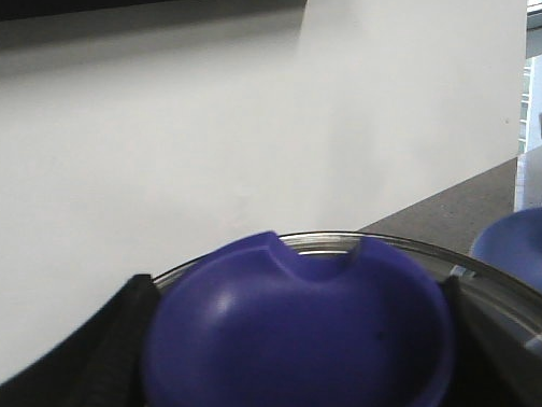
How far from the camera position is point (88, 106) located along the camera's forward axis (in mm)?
426

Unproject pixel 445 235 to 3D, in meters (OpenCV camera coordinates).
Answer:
(0.209, 0.038, 0.631)

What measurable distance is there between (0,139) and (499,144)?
65.3cm

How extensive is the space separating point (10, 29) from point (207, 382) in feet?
1.20

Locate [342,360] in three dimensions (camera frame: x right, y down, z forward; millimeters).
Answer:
(13, 27, 95)

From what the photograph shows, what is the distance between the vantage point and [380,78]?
23.42 inches

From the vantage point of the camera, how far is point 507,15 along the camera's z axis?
68.5 centimetres

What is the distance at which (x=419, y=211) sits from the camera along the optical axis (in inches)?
27.11

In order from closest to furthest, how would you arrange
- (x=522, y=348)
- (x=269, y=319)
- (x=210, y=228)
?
(x=522, y=348)
(x=269, y=319)
(x=210, y=228)

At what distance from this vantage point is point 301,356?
9.7 cm

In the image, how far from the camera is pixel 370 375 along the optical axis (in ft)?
0.30

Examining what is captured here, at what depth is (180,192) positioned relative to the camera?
50.0cm

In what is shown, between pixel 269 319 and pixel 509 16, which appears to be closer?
pixel 269 319

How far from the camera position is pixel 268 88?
516 mm

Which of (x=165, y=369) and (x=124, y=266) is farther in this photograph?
(x=124, y=266)

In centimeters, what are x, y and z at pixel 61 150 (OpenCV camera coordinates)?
(-16.5, -4.2, 42.6)

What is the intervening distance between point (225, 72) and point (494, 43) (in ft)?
1.34

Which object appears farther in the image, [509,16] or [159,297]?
[509,16]

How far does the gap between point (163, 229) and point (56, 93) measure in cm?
15.7

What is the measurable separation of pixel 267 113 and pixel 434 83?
9.91 inches

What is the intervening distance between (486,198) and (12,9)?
1.948ft

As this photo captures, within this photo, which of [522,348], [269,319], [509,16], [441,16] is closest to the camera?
[522,348]

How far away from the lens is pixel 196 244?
0.53 meters
